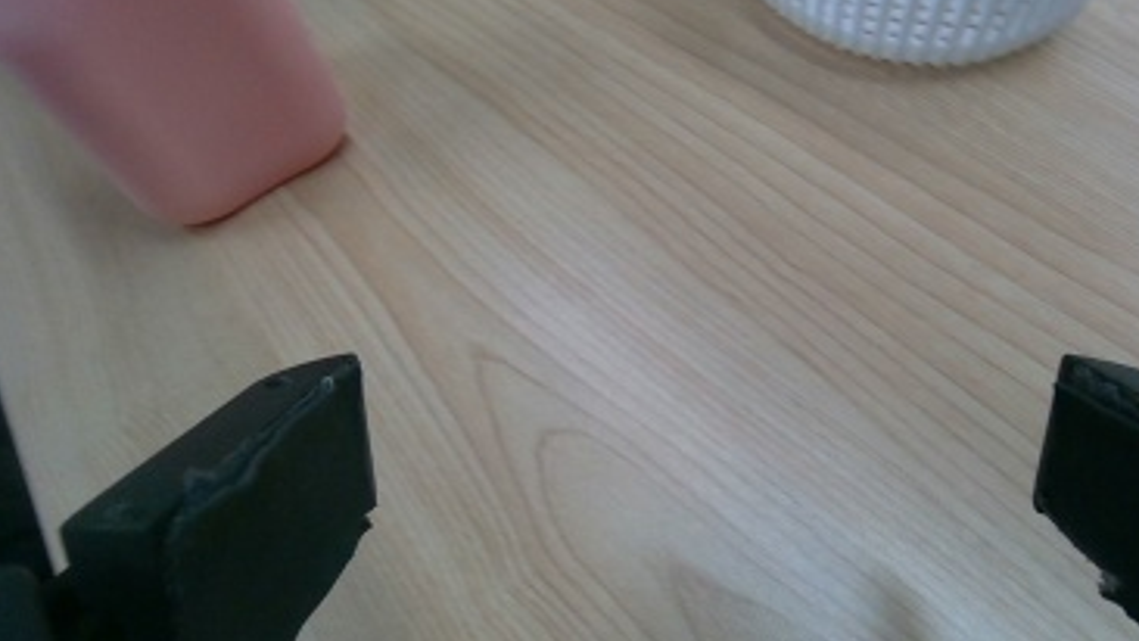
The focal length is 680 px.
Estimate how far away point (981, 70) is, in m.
0.21
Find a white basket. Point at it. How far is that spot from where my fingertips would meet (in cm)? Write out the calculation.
Where the fingertips would meet: at (696, 387), depth ≈ 11.2 cm
White basket: at (916, 1), depth ≈ 19.3 cm
Ahead = object depth - fingertip depth = 19.3 - 11.2 = 8.1 cm
Right of the fingertips ≈ 7.0 cm
Down from the fingertips ≈ -10.5 cm
Straight-line distance = √(ahead² + right² + down²) = √(8.1² + 7.0² + (-10.5)²) = 15.0 cm
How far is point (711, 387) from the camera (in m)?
0.16
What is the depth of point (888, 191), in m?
0.19
